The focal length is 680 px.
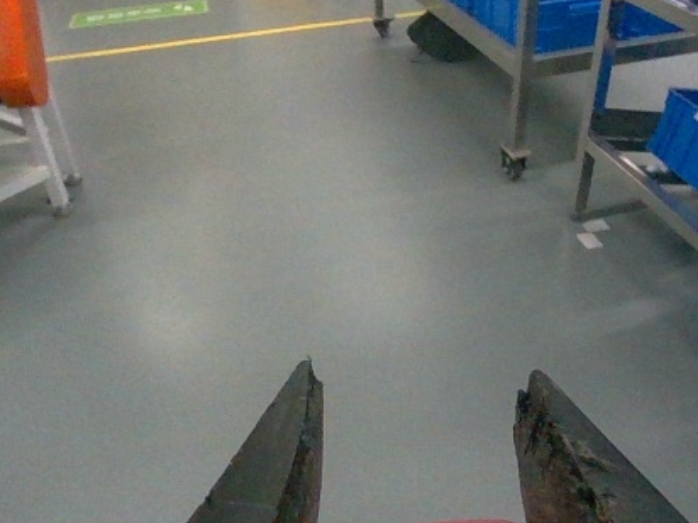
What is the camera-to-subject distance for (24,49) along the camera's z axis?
5.544ft

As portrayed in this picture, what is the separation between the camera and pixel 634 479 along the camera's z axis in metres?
0.07

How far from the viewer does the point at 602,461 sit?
0.08 meters

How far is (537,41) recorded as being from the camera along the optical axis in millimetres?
1912

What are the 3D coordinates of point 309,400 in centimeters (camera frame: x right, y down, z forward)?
(-0.5, 1.8, 8.8)

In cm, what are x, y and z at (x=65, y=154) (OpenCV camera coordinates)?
(-93.2, -35.1, 222.3)

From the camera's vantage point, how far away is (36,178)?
6.584 feet

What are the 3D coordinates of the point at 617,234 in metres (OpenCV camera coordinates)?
(0.744, -0.075, 1.874)

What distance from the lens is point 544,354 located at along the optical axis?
153.7 centimetres

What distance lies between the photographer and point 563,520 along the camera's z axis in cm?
7.8

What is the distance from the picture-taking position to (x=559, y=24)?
6.253 feet

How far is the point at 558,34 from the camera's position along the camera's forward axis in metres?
1.92
